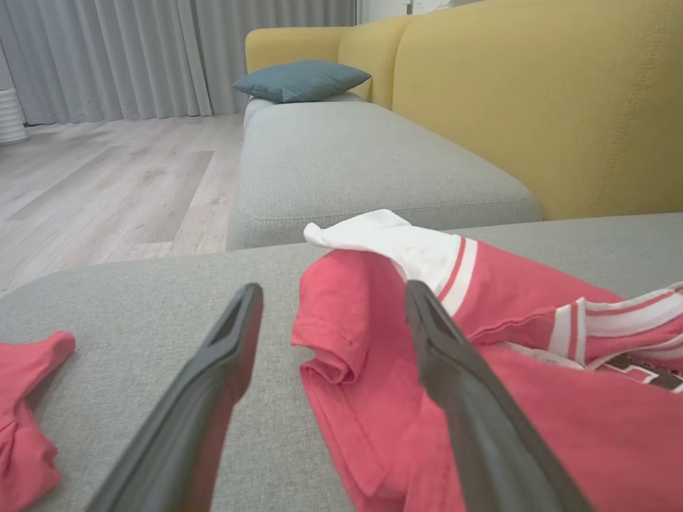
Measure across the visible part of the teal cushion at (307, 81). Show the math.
Real size ≈ 66.5 cm
Opposite edges: (232, 85), (370, 78)
Size in pixels = √((370 − 232)² + (85 − 78)²) = 138 px
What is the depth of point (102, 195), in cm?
162.0
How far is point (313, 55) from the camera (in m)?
2.53
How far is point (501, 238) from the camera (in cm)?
40.8
